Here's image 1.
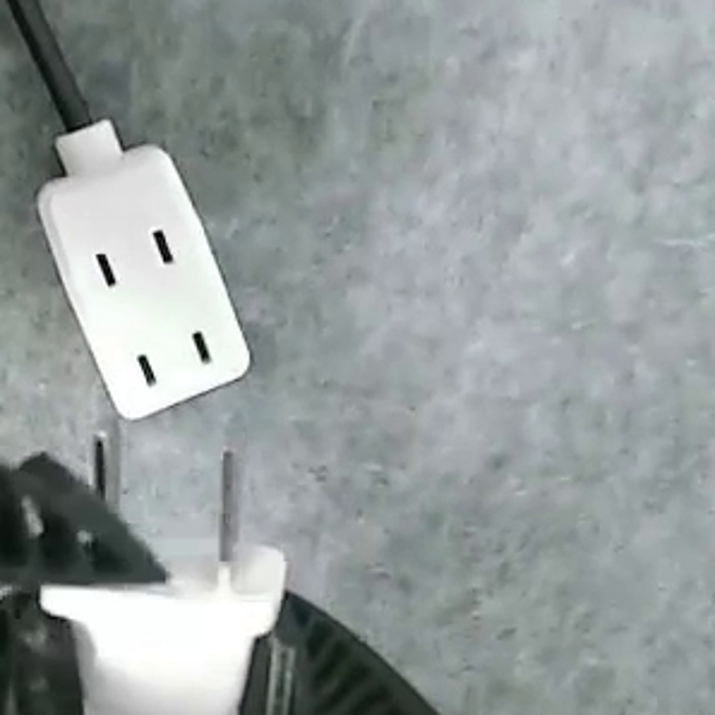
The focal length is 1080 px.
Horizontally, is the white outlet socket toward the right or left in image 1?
left
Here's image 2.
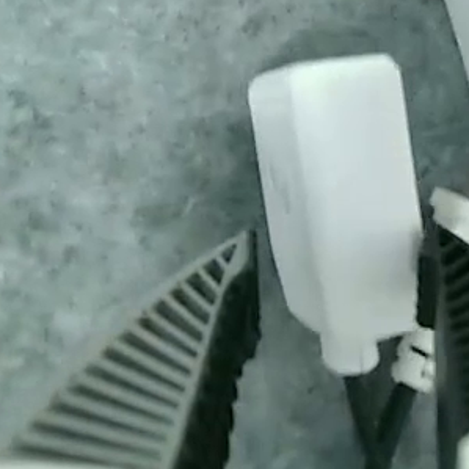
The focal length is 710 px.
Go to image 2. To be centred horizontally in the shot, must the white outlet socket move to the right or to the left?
left
